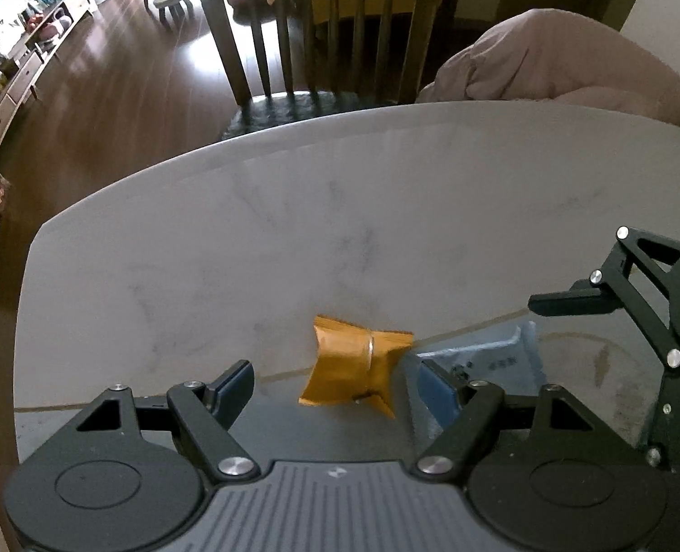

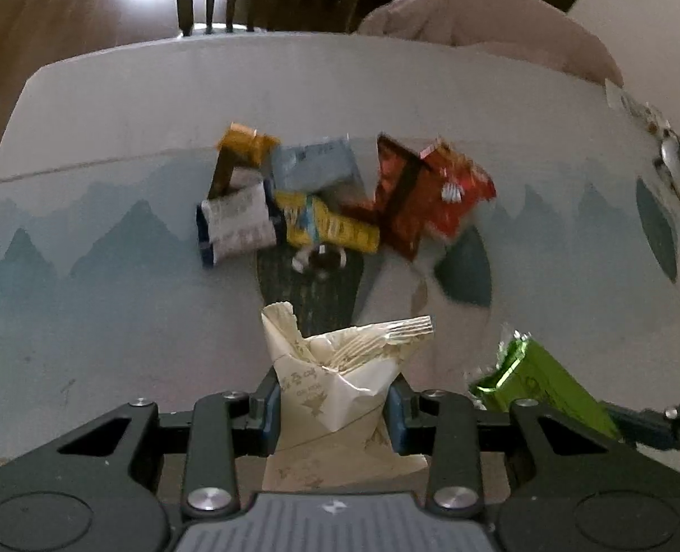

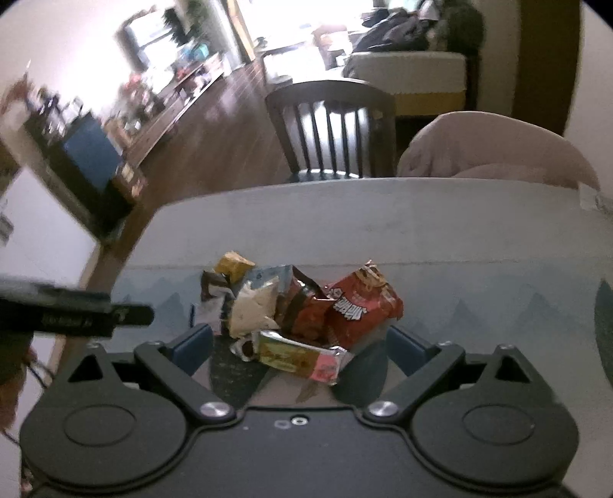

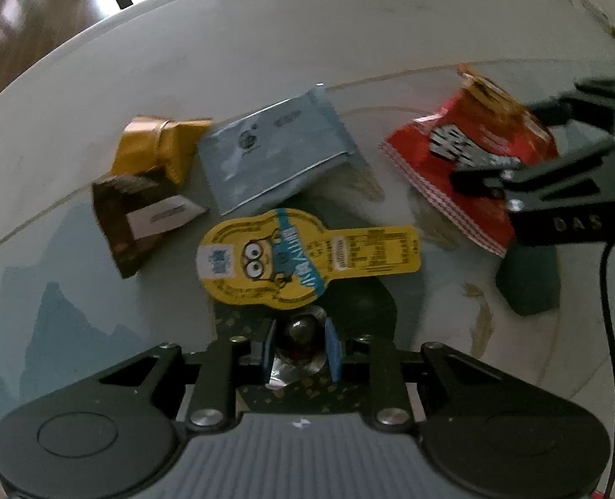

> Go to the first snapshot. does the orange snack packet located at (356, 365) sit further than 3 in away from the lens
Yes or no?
yes
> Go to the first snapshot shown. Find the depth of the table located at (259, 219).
8.6 in from the camera.
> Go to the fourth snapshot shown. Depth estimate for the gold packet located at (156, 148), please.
Maybe 6.0 in.
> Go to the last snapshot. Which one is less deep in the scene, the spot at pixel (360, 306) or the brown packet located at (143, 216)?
The brown packet located at (143, 216), it seems.
